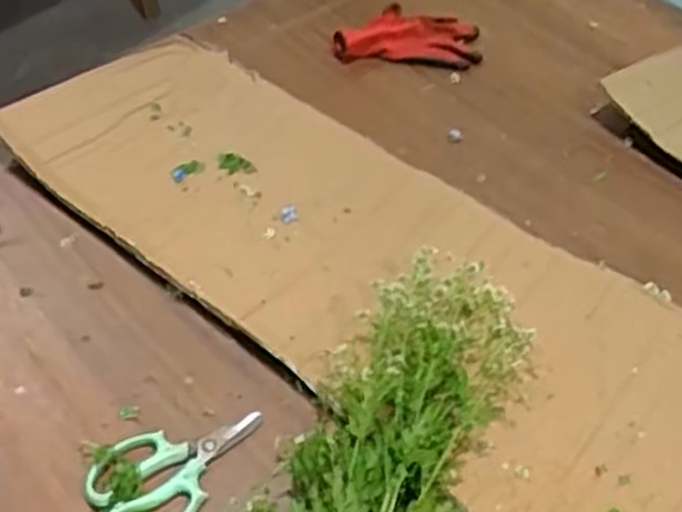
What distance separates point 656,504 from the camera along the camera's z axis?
683mm

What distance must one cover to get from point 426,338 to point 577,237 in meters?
0.332

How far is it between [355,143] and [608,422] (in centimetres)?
42.9

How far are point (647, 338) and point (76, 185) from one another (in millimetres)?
617

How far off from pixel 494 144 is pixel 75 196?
51.6cm

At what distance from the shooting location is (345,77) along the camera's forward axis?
1.107 m

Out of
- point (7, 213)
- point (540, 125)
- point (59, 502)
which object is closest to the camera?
point (59, 502)

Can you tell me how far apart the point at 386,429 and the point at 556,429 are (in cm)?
17.2

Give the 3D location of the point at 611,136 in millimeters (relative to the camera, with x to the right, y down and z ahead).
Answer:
(360, -159, 1071)

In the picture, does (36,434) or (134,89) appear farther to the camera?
(134,89)

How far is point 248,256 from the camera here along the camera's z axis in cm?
81.9

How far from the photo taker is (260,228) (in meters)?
0.848

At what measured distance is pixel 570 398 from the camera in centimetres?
74.7

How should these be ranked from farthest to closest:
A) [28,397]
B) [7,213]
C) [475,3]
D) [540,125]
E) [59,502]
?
[475,3], [540,125], [7,213], [28,397], [59,502]

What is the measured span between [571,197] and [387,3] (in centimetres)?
46.4

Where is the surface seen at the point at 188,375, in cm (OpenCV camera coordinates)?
(-14.1, 11.1, 73.2)

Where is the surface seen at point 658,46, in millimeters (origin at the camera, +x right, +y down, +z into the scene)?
(495, -327, 1260)

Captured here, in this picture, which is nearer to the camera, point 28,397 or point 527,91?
point 28,397

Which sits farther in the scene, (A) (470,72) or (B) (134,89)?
(A) (470,72)

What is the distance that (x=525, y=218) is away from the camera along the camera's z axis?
0.940 metres

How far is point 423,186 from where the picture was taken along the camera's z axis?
91.2cm

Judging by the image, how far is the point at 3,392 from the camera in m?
0.708

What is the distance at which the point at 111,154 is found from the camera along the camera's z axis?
2.913 ft
